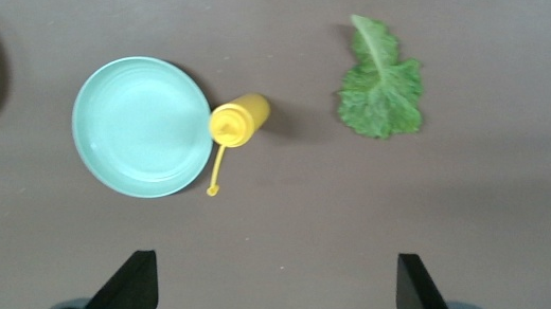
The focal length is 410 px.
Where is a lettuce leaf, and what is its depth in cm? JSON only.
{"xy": [381, 90], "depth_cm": 54.0}
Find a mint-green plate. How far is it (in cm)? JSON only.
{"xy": [141, 114], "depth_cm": 58.0}
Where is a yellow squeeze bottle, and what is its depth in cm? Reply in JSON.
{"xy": [235, 120], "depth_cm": 42.4}
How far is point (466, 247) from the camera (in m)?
0.587
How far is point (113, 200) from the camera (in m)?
0.610
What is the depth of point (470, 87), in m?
0.553
